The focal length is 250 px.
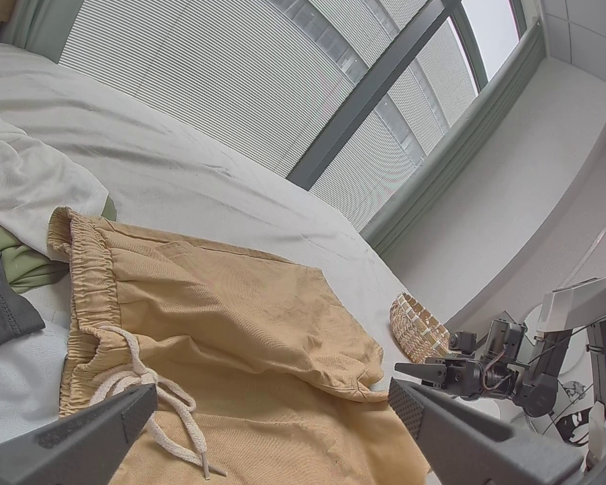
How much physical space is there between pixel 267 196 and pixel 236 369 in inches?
24.16

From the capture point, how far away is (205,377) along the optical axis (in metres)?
0.176

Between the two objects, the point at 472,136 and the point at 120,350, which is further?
the point at 472,136

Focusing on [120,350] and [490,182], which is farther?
[490,182]

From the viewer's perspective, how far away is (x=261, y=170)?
107.3cm

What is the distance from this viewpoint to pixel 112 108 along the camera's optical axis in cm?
50.5

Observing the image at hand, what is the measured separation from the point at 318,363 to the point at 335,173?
54.49 inches

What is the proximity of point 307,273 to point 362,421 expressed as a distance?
0.295 meters

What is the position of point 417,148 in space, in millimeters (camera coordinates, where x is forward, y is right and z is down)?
(1643, 804, -656)

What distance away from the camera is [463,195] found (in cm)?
185.0

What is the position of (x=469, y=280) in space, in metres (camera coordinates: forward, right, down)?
(1.726, 1.266, 0.265)

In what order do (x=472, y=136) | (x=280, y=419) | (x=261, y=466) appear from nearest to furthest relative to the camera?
(x=261, y=466), (x=280, y=419), (x=472, y=136)

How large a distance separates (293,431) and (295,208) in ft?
2.442

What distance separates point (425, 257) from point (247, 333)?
2042 millimetres

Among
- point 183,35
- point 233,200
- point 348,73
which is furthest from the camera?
point 348,73

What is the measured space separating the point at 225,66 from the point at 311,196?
78.1 centimetres

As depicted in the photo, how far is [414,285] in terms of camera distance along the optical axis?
1.955 metres

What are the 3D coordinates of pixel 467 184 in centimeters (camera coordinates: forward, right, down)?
(184.1, 133.3, -47.6)

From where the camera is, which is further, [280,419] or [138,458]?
[280,419]

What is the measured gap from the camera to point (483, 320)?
2022mm

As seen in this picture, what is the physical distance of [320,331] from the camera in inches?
14.81

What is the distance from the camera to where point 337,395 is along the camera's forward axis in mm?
254

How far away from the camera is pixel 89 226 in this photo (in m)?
0.163
